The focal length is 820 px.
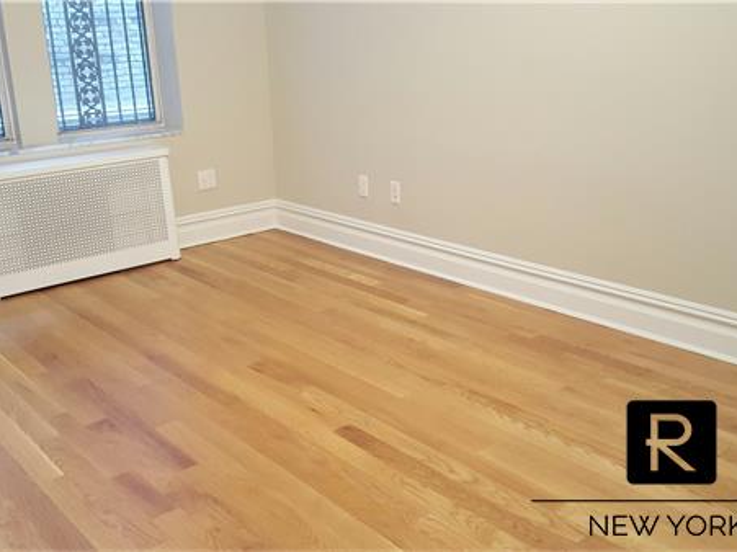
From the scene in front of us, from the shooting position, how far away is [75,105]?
13.5 ft

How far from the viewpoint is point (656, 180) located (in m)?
2.95

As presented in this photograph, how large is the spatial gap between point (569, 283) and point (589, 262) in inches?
5.0

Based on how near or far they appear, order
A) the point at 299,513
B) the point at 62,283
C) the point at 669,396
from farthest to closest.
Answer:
the point at 62,283 > the point at 669,396 > the point at 299,513

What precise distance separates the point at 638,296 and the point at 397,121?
1.43 metres

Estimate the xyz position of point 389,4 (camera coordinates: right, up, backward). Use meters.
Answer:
(0.10, 1.25, -3.76)

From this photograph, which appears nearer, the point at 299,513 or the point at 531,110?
the point at 299,513

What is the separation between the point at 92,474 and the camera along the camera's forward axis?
2208mm

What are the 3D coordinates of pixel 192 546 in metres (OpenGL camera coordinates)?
(-0.42, -0.64, -1.90)

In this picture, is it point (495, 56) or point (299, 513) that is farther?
point (495, 56)

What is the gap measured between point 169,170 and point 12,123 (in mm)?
781

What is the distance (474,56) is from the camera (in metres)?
3.44

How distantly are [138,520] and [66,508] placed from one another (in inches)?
8.1

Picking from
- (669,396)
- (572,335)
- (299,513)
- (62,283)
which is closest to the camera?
(299,513)

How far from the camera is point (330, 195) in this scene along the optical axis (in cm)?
439

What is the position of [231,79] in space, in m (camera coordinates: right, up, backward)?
(-0.76, 1.09, -4.49)

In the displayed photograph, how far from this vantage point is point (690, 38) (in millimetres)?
2736

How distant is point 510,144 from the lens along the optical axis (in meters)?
3.40

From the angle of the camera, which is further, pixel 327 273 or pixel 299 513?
pixel 327 273

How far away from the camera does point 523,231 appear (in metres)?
3.45

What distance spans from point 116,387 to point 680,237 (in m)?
2.03

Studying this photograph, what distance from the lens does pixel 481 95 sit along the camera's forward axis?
11.3 feet

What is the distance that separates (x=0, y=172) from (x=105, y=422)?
161 cm
